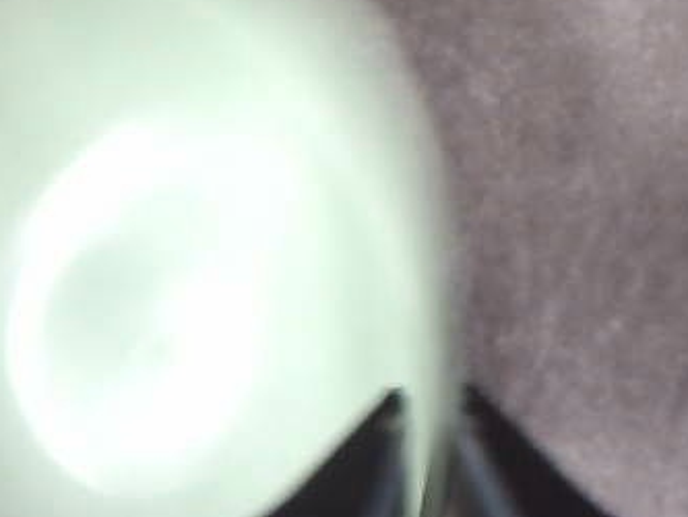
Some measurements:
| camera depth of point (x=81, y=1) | 17.2 centimetres |
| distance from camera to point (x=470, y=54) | 17.9 centimetres |
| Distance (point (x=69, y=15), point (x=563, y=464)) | 12.0 centimetres |
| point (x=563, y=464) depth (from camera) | 16.5 centimetres |
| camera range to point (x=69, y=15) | 17.4 centimetres |
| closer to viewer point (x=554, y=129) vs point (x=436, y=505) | point (x=436, y=505) |
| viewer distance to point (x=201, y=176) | 18.1 centimetres |
